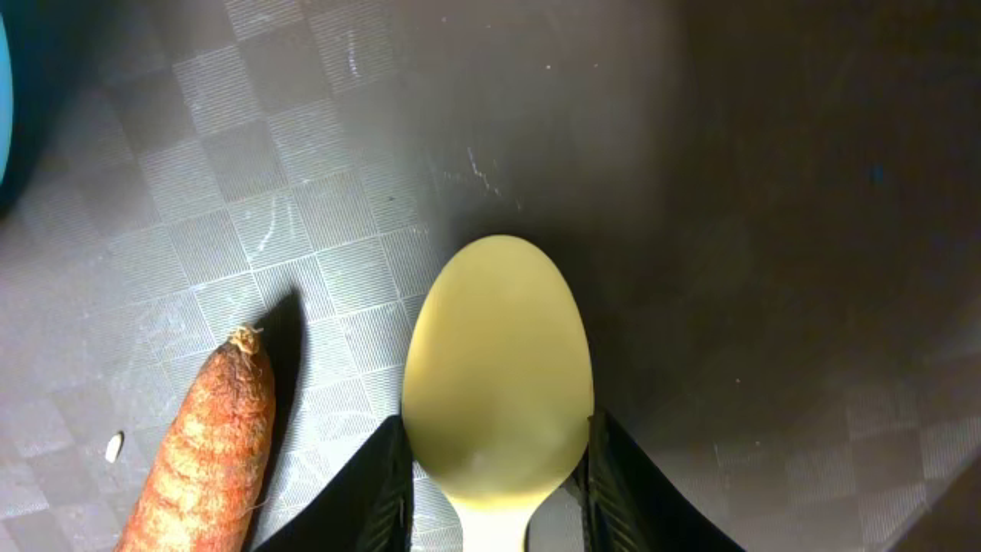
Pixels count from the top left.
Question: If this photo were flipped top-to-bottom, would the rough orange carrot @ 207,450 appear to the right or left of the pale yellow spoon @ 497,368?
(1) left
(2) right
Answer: (1) left

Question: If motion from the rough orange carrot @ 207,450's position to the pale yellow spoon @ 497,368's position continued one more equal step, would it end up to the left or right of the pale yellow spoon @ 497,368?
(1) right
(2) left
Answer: (1) right

